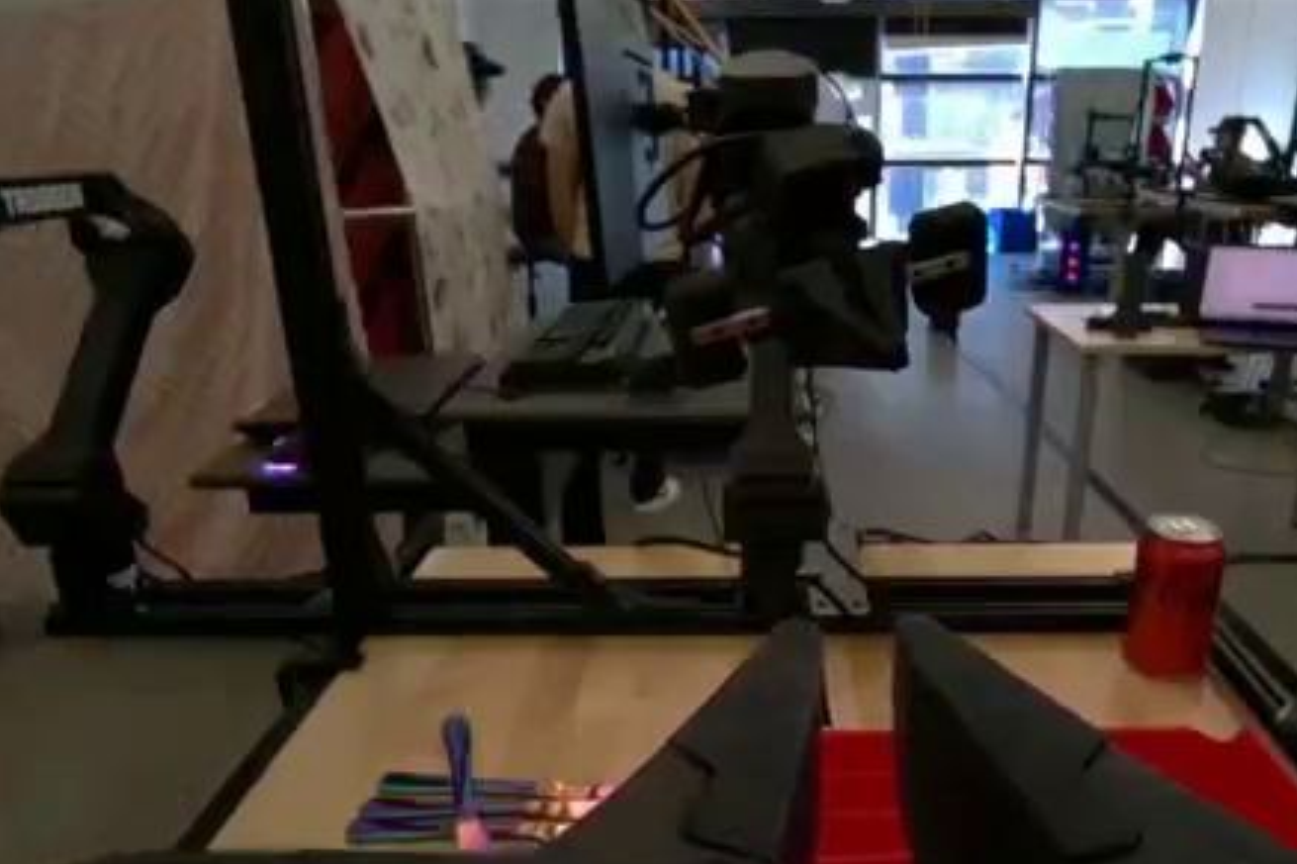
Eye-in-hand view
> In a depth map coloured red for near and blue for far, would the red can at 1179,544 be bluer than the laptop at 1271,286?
No.
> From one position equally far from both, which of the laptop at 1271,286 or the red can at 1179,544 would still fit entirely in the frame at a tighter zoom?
The red can.
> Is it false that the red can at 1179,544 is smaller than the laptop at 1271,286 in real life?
No.
